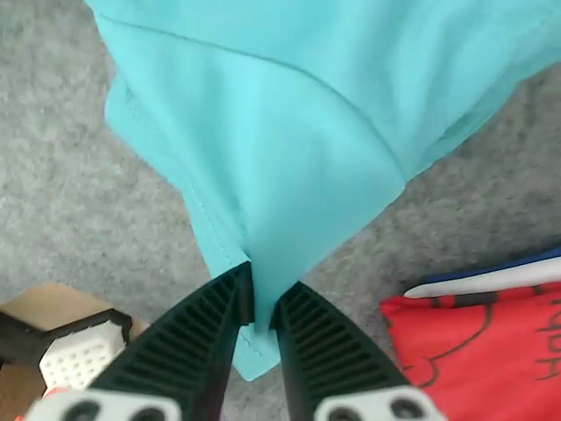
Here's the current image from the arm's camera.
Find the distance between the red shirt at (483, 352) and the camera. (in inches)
Maybe 7.6 in.

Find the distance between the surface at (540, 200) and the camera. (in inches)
Maybe 7.4 in.

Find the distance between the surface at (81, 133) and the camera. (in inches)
Maybe 7.4 in.

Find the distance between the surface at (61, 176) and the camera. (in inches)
Maybe 7.9 in.

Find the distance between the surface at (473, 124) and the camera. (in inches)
Maybe 6.8 in.

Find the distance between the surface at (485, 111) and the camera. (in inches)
Maybe 6.7 in.

